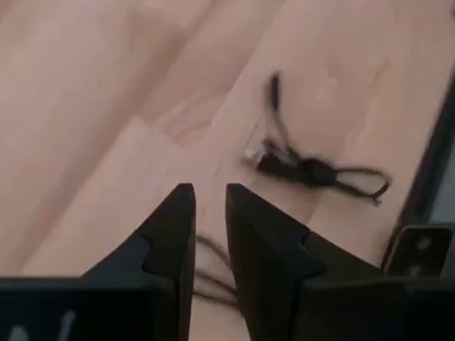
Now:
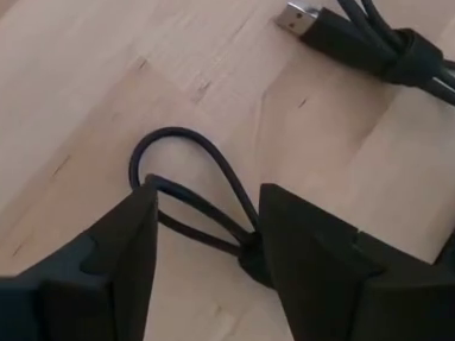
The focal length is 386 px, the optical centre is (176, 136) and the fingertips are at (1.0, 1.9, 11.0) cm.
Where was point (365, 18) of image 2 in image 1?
[290, 153]
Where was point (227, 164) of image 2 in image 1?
[223, 254]
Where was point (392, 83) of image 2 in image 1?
[317, 186]
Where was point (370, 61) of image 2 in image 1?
[297, 178]
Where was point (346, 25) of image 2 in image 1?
[282, 155]
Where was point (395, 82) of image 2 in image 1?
[318, 184]
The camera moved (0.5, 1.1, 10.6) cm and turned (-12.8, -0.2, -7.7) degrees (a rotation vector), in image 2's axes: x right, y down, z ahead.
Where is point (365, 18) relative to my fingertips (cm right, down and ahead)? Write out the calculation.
Match in image 1: (290, 153)
Lens distortion: small
With the camera's turn undone = (290, 153) rotated by (12.8, 0.2, 7.7) degrees = (295, 82)
Parallax in x = 295 - 365 = -70 px
Pixels from centre = 295 - 176 = 119 px
Depth = (focal length · move right - pixels from centre · move ahead) / parallax = (386 · 0.5 - 119 · 10.6) / (-70) = (193 - 1261.4) / (-70) = -1068.4 / (-70) = 15.3 cm
Right of the camera = (x - centre x) · depth / focal length = (365 - 176) · 15.3 / 386 = 7.5 cm
Down from the camera = (y - centre y) · depth / focal length = (18 - 136) · 15.3 / 386 = -4.7 cm
From the fingertips = (right, down, depth) - fingertips = (7.5, -4.7, 15.3) - (1.0, 1.9, 11.0) = (6.5, -6.6, 4.3) cm
Would the fingertips close on that exact spot? no
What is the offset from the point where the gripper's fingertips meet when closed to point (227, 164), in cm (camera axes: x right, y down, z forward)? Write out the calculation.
Match in image 1: (223, 254)
Lens distortion: small, but the parallax is too slight for a reliable depth
Depth ≈ 14.5 cm
Right of the camera = (x - centre x) · depth / focal length = (227 - 176) · 14.5 / 386 = 1.9 cm
Down from the camera = (y - centre y) · depth / focal length = (164 - 136) · 14.5 / 386 = 1.1 cm
From the fingertips = (right, down, depth) - fingertips = (1.9, 1.1, 14.5) - (1.0, 1.9, 11.0) = (0.9, -0.8, 3.5) cm
Would the fingertips close on that exact spot? no
